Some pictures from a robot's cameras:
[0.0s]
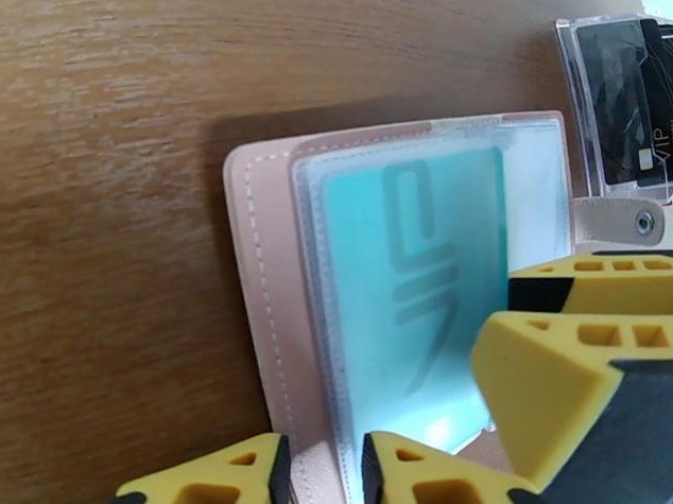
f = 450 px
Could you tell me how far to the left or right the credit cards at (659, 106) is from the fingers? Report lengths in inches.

Maybe 6.6 in right.

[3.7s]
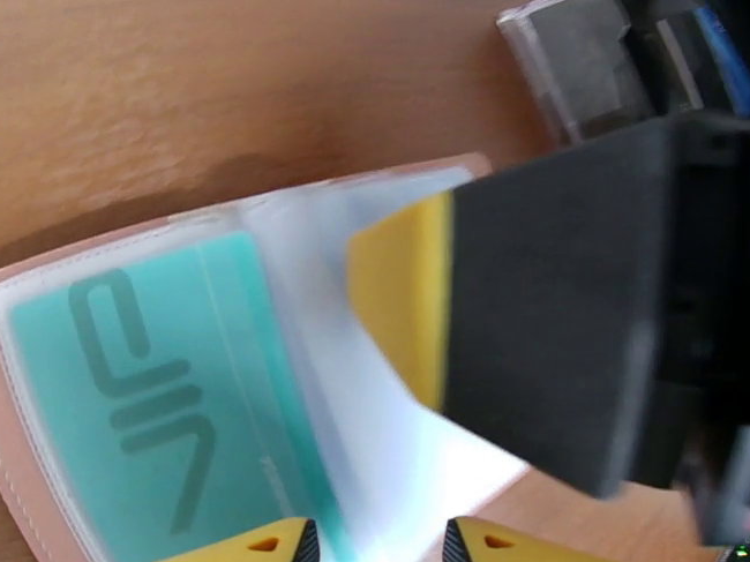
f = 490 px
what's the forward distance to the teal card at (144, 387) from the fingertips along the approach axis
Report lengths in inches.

0.4 in more.

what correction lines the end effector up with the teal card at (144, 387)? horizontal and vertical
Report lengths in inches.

2.0 in left and 1.0 in up in the end effector's frame.

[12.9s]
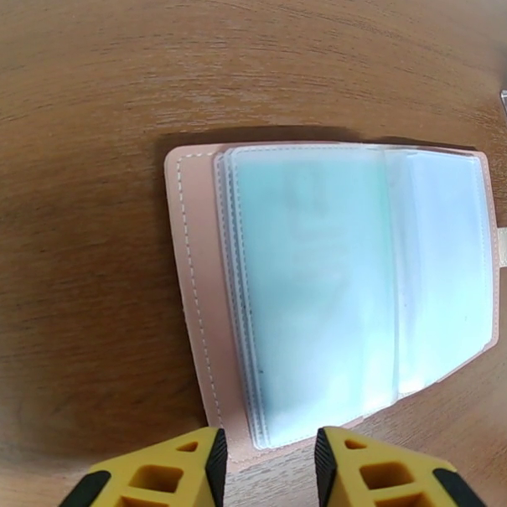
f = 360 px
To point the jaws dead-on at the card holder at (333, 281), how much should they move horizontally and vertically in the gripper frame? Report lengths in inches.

Adjust 0.6 in right and 1.1 in up.

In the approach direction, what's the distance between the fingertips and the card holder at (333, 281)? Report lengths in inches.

About 1.5 in along the axis.

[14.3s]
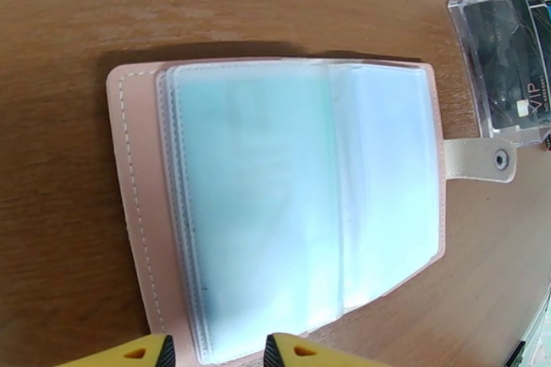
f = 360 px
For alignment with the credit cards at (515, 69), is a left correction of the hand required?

Nope

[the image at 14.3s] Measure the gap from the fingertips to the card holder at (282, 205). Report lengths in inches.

Estimated at 1.8 in.

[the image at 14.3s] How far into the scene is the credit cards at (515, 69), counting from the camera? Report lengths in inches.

Maybe 6.2 in.

